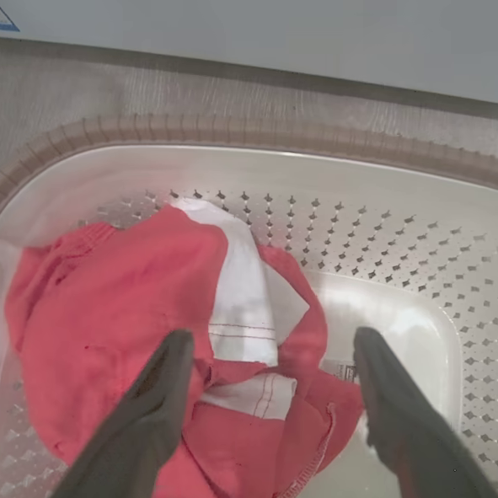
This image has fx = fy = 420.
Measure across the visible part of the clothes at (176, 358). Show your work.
Physical size ~ 20.4 cm
Endpoints: (48, 244), (311, 478)
Size in the image = sqrt((311 - 48)**2 + (478 - 244)**2) = 352 px
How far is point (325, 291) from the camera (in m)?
0.311
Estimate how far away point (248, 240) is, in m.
0.229
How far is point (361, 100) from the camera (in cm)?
32.9
